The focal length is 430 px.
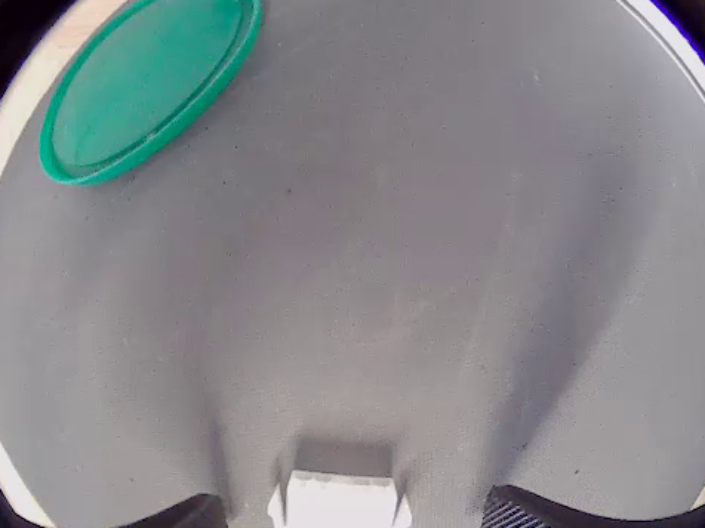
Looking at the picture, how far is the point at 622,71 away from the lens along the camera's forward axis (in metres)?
0.093

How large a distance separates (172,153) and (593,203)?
0.344 ft

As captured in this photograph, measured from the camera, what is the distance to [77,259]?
8.6cm

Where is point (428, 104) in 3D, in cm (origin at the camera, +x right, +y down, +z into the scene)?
(1.7, -3.8, 8.9)

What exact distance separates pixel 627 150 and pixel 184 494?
156 mm

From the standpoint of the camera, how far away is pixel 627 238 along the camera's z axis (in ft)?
0.287

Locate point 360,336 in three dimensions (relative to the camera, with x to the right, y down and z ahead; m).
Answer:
(0.002, 0.015, 0.085)

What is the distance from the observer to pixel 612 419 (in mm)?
84

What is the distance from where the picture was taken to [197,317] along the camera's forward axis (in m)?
0.085

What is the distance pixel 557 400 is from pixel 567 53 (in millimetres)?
103

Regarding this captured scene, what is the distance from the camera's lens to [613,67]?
9.3cm

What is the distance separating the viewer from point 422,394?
0.276 feet

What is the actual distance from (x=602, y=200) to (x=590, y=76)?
4.5 cm

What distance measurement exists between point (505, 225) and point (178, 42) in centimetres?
10.4

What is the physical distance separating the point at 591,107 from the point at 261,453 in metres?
0.127

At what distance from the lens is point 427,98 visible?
0.294ft

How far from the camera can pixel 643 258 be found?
8.7 cm

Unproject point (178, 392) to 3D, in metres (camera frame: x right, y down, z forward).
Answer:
(-0.040, 0.028, 0.083)
